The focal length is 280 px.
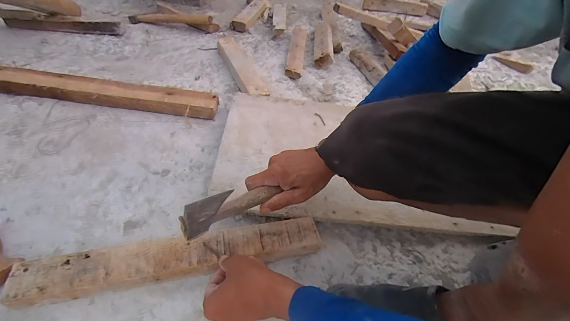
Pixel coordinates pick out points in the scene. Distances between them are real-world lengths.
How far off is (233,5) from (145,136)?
3.255 ft

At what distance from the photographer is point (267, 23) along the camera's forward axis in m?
1.168

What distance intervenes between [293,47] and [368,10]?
72.0 cm

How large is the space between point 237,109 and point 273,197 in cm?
31.8

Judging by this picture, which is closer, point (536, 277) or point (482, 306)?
point (536, 277)

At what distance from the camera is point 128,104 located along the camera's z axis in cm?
69.0

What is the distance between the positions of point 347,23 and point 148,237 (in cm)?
120.1

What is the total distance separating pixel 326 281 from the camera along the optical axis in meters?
0.455

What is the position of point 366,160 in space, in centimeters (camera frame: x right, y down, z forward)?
(9.1, 0.0, 31.2)

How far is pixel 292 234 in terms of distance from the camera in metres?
0.462

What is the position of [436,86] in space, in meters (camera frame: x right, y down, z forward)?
(0.212, -0.104, 0.389)

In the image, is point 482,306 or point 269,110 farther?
point 269,110

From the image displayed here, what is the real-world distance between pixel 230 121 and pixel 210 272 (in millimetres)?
325

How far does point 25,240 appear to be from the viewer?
1.484 feet

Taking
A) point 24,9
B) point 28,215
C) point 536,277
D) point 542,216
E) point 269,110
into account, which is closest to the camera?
point 542,216

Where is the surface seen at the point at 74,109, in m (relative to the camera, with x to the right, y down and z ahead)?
(-0.516, -0.125, 0.684)

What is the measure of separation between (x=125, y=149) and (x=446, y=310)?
629 mm

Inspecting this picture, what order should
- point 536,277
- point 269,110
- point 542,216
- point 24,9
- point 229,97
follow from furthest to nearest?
point 24,9 > point 229,97 > point 269,110 > point 536,277 > point 542,216

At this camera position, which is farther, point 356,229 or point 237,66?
point 237,66

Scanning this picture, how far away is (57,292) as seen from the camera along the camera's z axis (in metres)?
0.386

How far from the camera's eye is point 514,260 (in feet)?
0.727

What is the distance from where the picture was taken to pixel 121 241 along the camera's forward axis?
0.468 metres

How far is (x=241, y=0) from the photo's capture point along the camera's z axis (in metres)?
1.426
